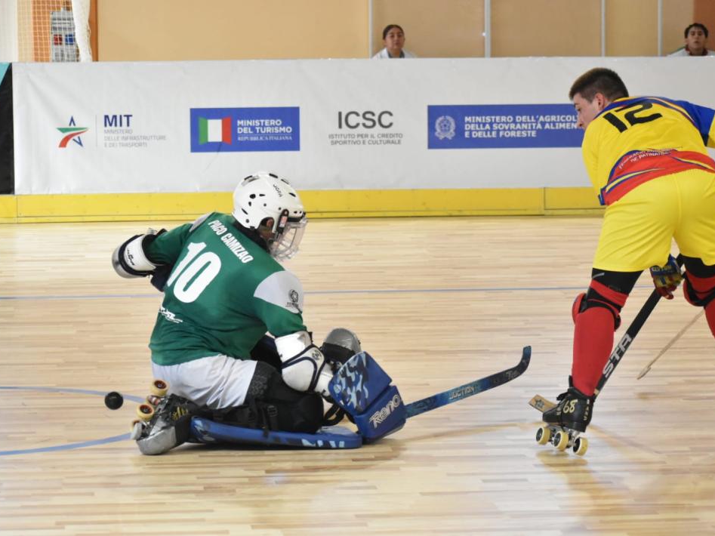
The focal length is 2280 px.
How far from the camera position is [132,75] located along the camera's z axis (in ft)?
88.2

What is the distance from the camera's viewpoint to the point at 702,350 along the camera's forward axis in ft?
41.5

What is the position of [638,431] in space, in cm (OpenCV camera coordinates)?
(114, 66, 927)

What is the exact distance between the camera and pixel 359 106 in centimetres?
2731

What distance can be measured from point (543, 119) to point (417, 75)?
5.31ft

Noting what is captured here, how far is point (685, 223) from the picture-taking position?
865 cm

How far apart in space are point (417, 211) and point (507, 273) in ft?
29.1

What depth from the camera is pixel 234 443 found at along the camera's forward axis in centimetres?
872

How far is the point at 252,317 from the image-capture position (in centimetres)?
900

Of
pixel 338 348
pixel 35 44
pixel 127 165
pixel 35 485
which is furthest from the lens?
pixel 35 44

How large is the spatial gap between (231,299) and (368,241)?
48.1 ft

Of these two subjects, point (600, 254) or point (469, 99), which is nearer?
point (600, 254)

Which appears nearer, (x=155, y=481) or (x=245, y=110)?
(x=155, y=481)

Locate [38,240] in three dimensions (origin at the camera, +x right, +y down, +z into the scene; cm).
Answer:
(-335, -29, 2390)

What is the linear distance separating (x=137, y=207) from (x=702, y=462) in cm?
1921

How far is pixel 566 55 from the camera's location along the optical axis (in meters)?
34.7

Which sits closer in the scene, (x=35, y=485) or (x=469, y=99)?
(x=35, y=485)

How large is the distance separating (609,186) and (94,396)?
3007mm

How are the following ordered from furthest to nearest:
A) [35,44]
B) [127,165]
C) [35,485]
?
[35,44], [127,165], [35,485]

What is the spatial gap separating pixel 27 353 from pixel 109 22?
2364 cm

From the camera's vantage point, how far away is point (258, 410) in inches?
342

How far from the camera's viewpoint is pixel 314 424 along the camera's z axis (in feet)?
28.8

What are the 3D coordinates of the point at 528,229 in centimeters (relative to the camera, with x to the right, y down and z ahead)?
(190, -42, 2521)
